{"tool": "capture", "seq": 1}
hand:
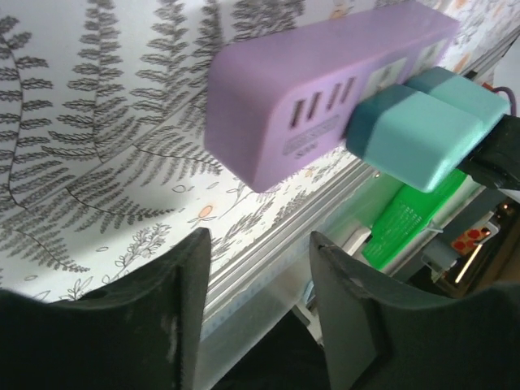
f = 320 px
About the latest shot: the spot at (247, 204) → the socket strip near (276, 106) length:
0.11 m
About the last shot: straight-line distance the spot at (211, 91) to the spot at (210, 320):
0.27 m
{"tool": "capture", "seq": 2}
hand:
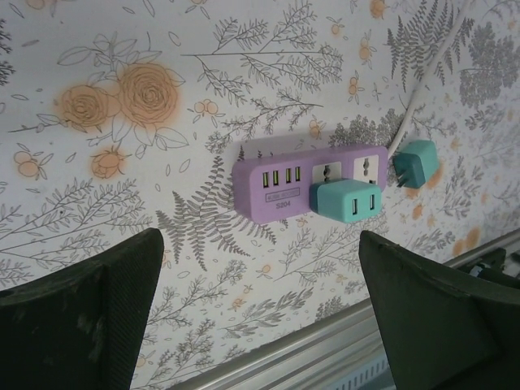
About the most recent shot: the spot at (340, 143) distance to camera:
0.32 m
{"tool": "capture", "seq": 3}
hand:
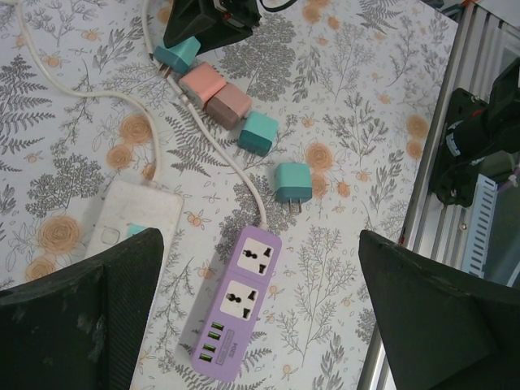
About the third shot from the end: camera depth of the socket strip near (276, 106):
0.10 m
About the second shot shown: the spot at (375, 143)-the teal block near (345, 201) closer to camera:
the teal block near (345, 201)
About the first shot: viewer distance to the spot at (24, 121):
0.08 m
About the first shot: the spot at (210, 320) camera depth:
0.33 m
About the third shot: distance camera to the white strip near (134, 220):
0.33 m
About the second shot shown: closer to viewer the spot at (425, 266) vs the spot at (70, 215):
the spot at (425, 266)
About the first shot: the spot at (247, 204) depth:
0.21 m
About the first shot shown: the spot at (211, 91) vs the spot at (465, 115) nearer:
the spot at (211, 91)
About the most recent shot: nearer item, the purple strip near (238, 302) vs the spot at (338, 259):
the purple strip near (238, 302)
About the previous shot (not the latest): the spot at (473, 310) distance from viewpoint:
0.07 m
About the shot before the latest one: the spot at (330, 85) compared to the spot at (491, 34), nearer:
the spot at (330, 85)
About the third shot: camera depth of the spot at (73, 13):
0.40 m
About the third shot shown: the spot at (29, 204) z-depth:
0.34 m
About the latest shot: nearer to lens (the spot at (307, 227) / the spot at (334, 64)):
the spot at (307, 227)
